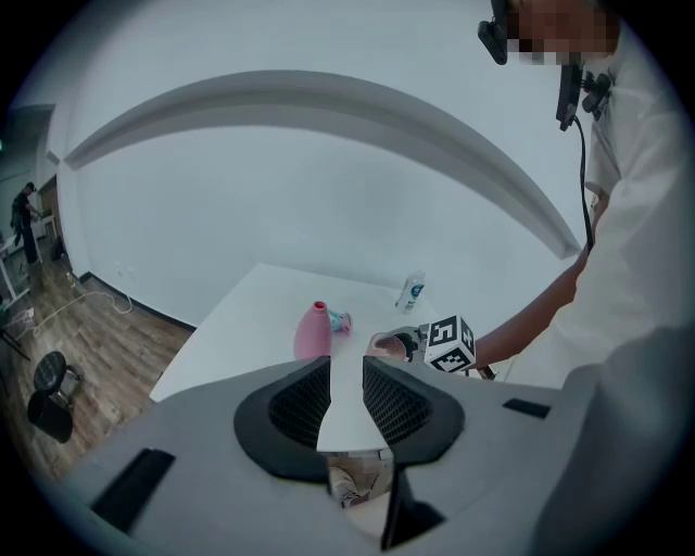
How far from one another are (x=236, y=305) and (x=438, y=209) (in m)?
0.853

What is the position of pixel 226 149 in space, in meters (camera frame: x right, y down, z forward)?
(-0.522, -0.555, 0.494)

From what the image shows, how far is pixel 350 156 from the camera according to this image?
0.551m

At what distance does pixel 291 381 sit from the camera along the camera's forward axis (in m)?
0.073

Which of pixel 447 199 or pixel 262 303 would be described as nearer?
pixel 262 303

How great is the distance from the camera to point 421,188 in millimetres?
606

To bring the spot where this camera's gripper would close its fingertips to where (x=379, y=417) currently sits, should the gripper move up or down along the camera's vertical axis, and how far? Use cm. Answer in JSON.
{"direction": "down", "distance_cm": 2.9}

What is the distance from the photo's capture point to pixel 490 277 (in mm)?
805

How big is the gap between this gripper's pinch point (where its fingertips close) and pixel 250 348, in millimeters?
337

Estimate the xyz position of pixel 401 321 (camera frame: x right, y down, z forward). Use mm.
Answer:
(188, 155, 557)

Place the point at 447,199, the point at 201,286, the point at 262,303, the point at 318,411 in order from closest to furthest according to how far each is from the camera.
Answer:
the point at 318,411, the point at 262,303, the point at 447,199, the point at 201,286

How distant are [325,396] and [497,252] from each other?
43.28 inches

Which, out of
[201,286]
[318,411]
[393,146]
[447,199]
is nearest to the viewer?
[318,411]

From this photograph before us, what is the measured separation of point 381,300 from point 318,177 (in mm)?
555

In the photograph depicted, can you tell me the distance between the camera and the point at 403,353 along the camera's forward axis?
31.4 cm

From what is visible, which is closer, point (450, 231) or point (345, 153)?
point (345, 153)

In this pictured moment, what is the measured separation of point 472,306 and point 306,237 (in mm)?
1060

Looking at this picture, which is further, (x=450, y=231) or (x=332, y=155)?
(x=450, y=231)

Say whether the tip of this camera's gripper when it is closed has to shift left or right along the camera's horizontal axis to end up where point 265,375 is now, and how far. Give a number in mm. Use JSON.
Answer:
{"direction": "left", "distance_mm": 53}

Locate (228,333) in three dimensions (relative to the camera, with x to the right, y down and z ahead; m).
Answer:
(-0.292, 0.136, 0.338)

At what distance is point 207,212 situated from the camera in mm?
608

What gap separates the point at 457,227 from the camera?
0.679m

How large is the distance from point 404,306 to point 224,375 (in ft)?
1.876

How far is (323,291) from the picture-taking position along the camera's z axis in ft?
2.001

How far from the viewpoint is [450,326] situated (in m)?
0.237

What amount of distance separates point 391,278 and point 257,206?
2.278 ft

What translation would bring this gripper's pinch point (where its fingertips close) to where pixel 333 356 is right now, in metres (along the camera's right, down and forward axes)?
(-0.043, 0.137, 0.265)
